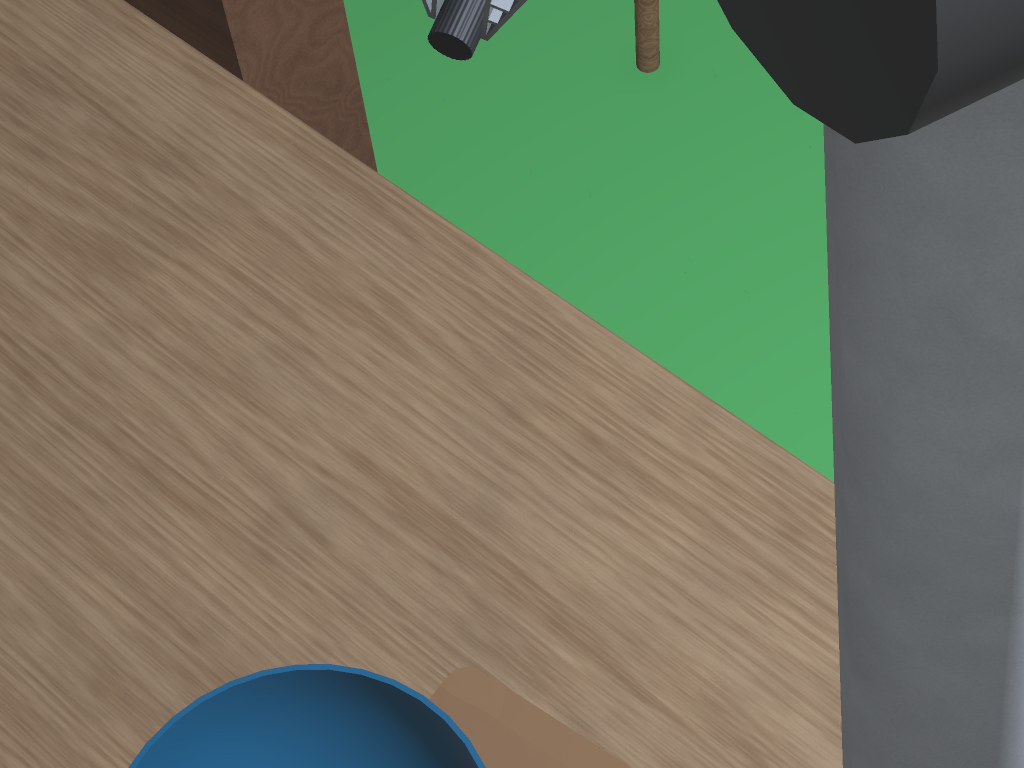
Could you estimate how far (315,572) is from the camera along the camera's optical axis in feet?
3.669

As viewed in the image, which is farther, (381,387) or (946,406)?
(381,387)

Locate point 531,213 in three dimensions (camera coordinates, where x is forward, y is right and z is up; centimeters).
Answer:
(234.8, 2.2, 19.2)

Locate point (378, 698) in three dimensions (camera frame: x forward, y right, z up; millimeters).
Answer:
(1011, -65, -152)

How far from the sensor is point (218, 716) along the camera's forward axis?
101.2cm

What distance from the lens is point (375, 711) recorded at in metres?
1.018

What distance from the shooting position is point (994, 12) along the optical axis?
35.8 centimetres

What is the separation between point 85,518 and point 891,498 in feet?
2.298

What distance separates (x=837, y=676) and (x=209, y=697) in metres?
0.318

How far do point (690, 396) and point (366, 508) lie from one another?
0.624 feet

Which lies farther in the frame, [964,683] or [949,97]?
[964,683]

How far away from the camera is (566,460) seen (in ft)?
3.755

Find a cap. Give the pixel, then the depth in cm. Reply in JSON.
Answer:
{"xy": [457, 28], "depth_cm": 84.7}

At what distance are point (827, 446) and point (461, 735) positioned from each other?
48.54 inches

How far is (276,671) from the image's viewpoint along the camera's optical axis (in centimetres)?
100.5

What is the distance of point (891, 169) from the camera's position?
1.450 ft

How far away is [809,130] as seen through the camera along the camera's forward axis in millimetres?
2384
